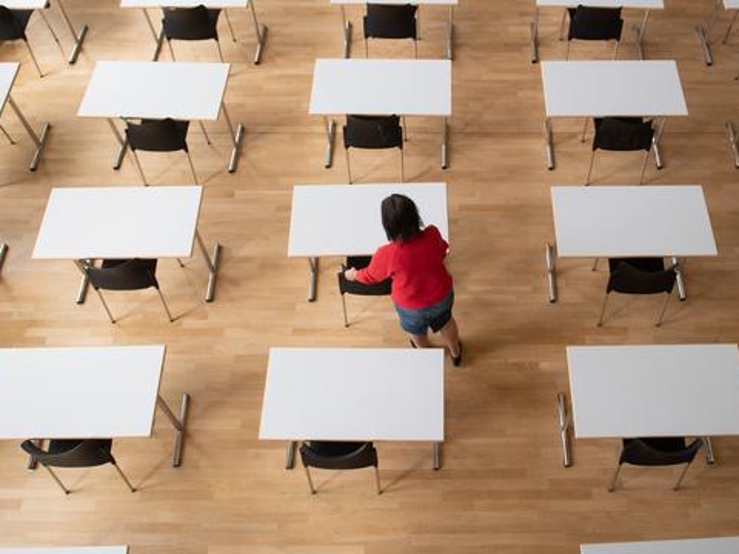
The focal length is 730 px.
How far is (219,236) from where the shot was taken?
5.06m

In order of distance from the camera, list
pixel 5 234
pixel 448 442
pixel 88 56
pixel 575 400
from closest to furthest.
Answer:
1. pixel 575 400
2. pixel 448 442
3. pixel 5 234
4. pixel 88 56

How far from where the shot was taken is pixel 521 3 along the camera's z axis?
6240mm

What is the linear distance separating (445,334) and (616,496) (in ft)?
4.21

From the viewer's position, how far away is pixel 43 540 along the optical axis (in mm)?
4010

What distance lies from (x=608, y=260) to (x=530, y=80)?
6.39 feet

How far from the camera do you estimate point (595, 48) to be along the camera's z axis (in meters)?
5.94

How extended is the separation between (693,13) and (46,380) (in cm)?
567

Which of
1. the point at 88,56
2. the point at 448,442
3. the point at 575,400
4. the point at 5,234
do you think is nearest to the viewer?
the point at 575,400

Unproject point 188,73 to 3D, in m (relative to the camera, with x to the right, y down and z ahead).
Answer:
(-1.22, -1.37, 4.99)

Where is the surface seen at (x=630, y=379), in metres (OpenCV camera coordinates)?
(1.30, 0.51, 3.57)

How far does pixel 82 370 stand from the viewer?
379cm

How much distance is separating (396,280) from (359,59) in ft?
8.13

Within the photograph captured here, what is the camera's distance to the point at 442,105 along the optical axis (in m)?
4.74

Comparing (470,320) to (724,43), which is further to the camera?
(724,43)

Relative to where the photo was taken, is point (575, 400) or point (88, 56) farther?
point (88, 56)

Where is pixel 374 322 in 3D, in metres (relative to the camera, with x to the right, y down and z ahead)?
(0.04, 0.29, 4.63)

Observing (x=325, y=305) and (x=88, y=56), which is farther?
(x=88, y=56)

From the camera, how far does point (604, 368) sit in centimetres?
360

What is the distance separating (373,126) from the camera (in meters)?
4.67

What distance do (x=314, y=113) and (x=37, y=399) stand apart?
2355 millimetres

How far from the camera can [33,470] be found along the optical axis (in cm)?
422

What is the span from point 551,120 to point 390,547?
3.32 metres
